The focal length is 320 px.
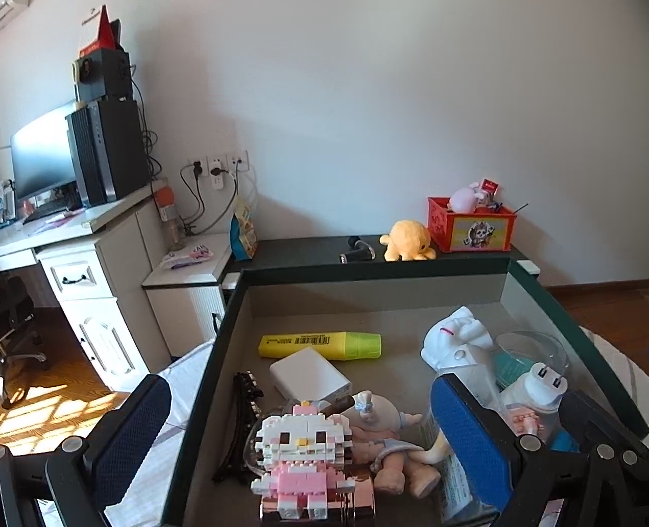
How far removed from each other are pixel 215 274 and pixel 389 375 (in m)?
0.866

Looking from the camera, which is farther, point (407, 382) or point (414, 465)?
point (407, 382)

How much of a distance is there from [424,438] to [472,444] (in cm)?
11.1

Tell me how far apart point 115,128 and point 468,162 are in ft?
4.526

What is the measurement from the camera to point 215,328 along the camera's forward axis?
1.051 m

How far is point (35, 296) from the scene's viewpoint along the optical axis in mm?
1430

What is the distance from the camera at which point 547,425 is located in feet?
0.444

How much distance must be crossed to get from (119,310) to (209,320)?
324mm

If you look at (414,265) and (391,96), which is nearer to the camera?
(414,265)

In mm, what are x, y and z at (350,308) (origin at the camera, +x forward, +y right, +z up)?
(307, 25, -44)

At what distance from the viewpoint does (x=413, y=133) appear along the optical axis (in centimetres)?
115.5

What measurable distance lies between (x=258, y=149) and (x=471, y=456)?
124.2 centimetres

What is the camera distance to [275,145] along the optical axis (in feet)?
3.812

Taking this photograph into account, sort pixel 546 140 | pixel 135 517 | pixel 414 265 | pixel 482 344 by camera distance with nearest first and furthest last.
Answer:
pixel 135 517 → pixel 482 344 → pixel 414 265 → pixel 546 140

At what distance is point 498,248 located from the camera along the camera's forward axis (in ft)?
3.752

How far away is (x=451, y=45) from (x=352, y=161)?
2.263 feet

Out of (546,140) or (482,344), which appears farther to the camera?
(546,140)

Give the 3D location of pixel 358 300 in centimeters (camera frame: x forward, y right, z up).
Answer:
(30.4, 3.3, -3.5)

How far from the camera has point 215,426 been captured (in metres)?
0.167

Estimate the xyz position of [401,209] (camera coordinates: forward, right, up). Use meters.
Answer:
(1.293, 0.327, 0.228)

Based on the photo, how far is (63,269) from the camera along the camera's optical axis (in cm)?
75.2

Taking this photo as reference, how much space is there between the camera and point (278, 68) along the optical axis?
1030 mm

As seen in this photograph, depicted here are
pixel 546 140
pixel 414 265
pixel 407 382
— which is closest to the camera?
pixel 407 382
